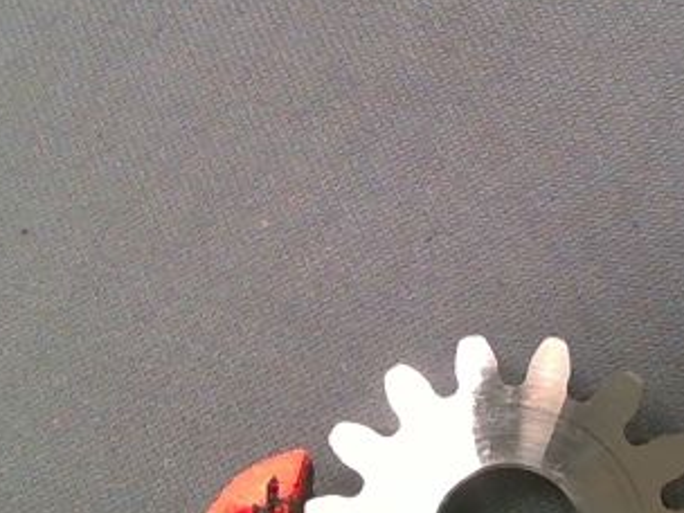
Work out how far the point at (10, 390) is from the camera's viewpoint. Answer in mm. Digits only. 123
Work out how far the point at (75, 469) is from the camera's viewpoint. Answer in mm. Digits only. 120
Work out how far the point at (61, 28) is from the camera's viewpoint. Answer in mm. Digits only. 132
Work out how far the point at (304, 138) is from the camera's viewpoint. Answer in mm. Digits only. 122
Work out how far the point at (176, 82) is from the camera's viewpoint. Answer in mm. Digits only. 127
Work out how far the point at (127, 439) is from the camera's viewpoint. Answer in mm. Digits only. 119
